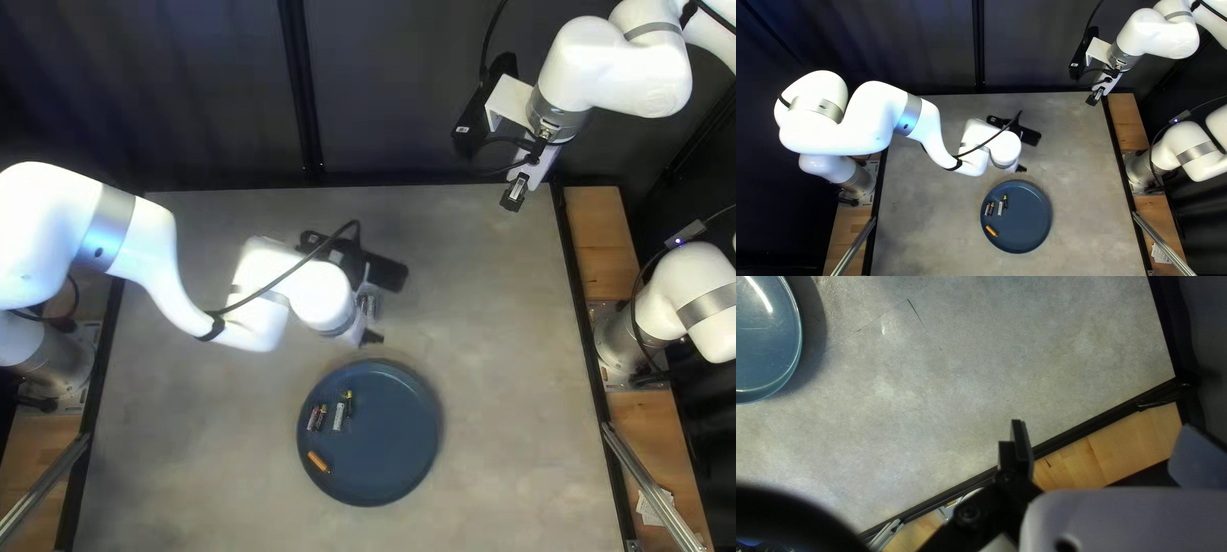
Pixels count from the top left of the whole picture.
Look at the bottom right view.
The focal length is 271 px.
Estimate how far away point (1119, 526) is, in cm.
6.7
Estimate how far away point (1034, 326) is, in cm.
39.1
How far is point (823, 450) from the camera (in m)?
0.45
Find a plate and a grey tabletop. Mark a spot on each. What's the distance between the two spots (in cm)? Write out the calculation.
Plate: pixel (764, 342), depth: about 38.5 cm
Grey tabletop: pixel (951, 389), depth: about 42.2 cm
Offset in the image plane: about 26.9 cm
Depth offset = 42.2 - 38.5 = 3.7 cm
Total distance = sqrt(offset in the image plane^2 + depth offset^2) = sqrt(26.9^2 + 3.7^2) = 27.2 cm
